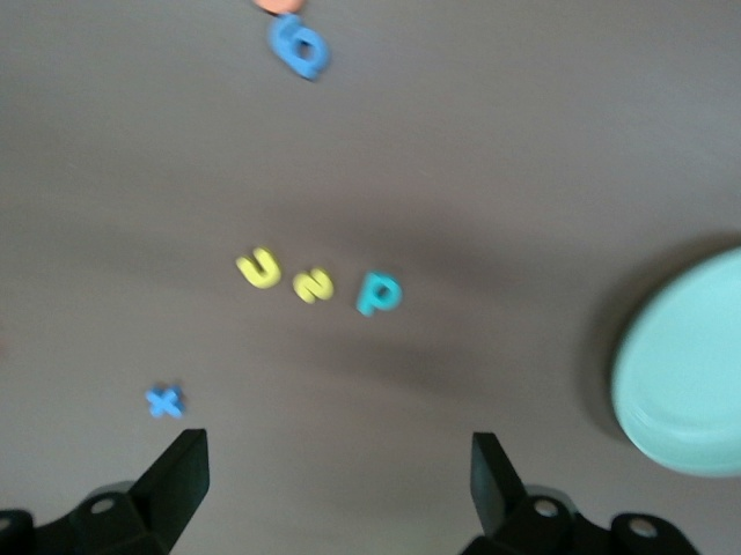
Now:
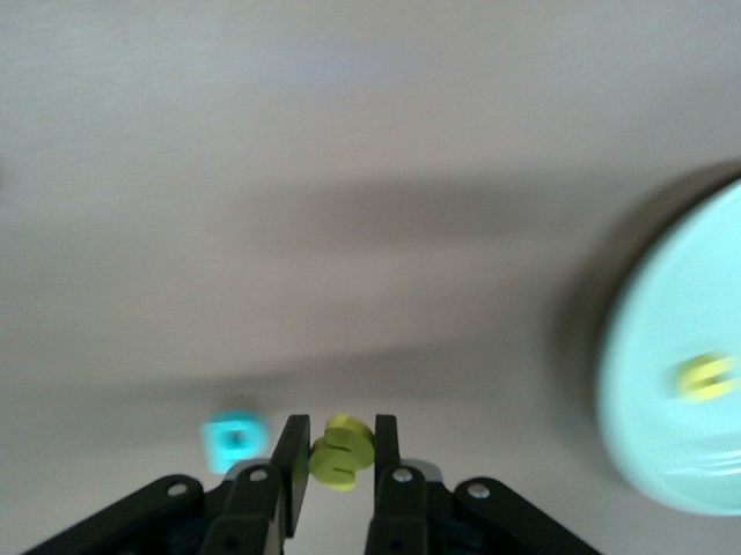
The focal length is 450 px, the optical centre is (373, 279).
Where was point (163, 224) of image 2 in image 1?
[409, 136]
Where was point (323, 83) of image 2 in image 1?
[546, 90]
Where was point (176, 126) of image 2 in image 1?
[449, 80]
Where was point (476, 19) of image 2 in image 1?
[650, 88]
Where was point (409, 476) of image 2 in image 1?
on the gripper
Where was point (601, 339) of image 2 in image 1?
[630, 320]
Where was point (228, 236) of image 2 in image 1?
[443, 160]
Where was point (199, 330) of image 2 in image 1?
[394, 212]
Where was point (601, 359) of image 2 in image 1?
[624, 333]
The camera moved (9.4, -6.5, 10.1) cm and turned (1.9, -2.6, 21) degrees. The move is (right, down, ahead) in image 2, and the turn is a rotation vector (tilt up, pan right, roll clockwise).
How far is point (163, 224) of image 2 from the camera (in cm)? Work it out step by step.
Same point in image 1: (409, 136)
Lens distortion: small
Corrected for the turn = (409, 136) rotated by (-1.9, 2.6, -21) degrees = (378, 145)
Shift in x = 378 - 163 = 215 px
Pixels from centre = 378 - 373 = 5 px
Depth = (focal length * move right - pixels from centre * move ahead) / shift = (450 * 9.4 - 5 * 10.1) / 215 = (4230 - 50.5) / 215 = 4179.5 / 215 = 19.4 cm
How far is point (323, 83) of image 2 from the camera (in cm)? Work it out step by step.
Same point in image 1: (546, 90)
Lens distortion: small
Corrected for the turn = (546, 90) rotated by (-1.9, 2.6, -21) degrees = (489, 52)
Shift in x = 489 - 323 = 166 px
Pixels from centre = 489 - 373 = 116 px
Depth = (focal length * move right - pixels from centre * move ahead) / shift = (450 * 9.4 - 116 * 10.1) / 166 = (4230 - 1171.6) / 166 = 3058.4 / 166 = 18.4 cm
